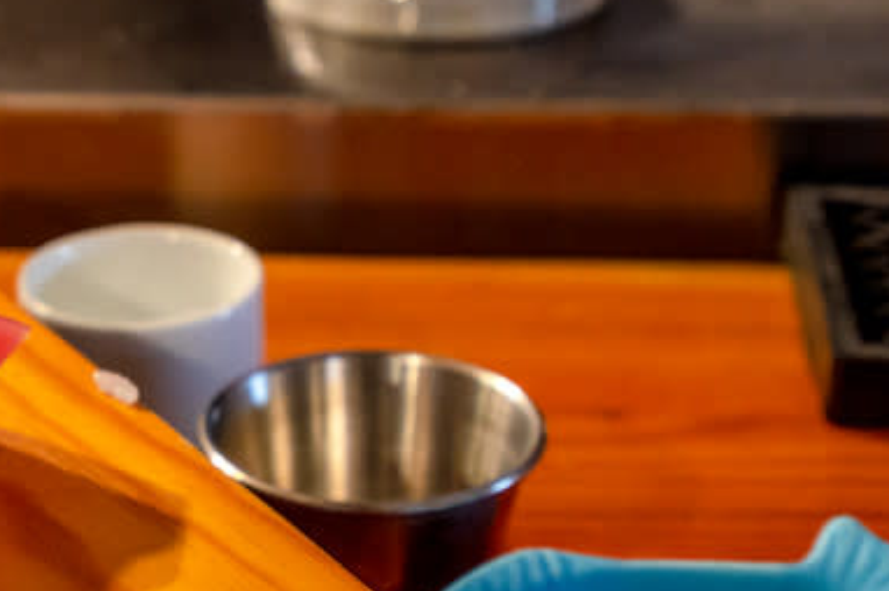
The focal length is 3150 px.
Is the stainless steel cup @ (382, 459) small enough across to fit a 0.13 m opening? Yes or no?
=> Yes
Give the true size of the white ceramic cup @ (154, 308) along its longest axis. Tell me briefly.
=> At full length, the white ceramic cup @ (154, 308) measures close to 0.052 m.
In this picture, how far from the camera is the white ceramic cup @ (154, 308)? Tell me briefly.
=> Measured from the camera, the white ceramic cup @ (154, 308) is 0.653 m away.
